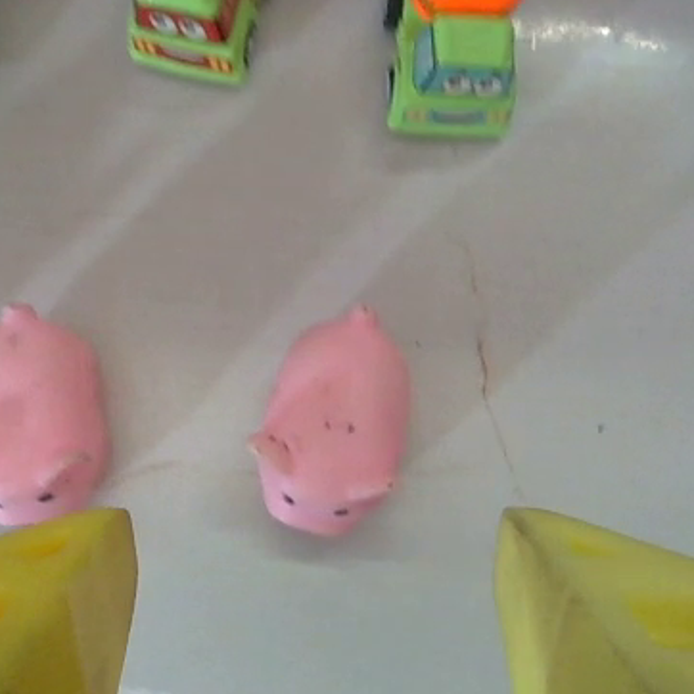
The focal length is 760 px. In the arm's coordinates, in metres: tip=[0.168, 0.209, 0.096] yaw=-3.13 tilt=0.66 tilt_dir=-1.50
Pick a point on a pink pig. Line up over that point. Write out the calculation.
Pink pig: pixel (330, 443)
Spot straight below the gripper: (327, 501)
Error right in the picture ≈ 0.001 m
Error up in the picture ≈ 0.011 m
Picture right, in the arm's axes = (cos(yaw), sin(yaw)) = (cos(-3.13), sin(-3.13)) = (-1.000, -0.012)
Picture up, in the arm's axes = (-sin(yaw), cos(yaw)) = (0.012, -1.000)
Move = error right · picture right + error up · picture up = 0.001 · (-1.000, -0.012) + 0.011 · (0.012, -1.000) = (-0.001, -0.011) m
New position = tip + move = (0.168, 0.209) + (-0.001, -0.011) = (0.167, 0.198) m
Distance to move = √((-0.001)² + (-0.011)²) = 0.011 m
Lined up already (within 0.02 m)? 0.011 < 0.02, so yes
